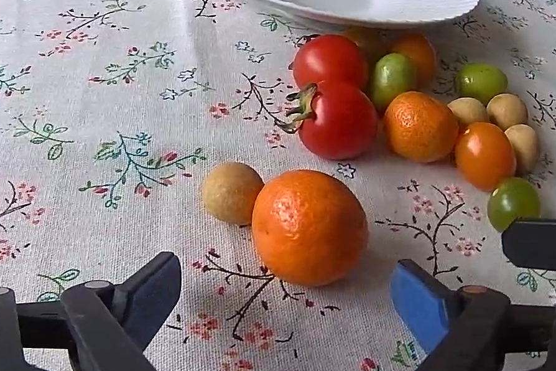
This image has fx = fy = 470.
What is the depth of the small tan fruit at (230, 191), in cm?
18.2
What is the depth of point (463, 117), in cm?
22.1
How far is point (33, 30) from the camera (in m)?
0.258
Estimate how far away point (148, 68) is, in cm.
24.3
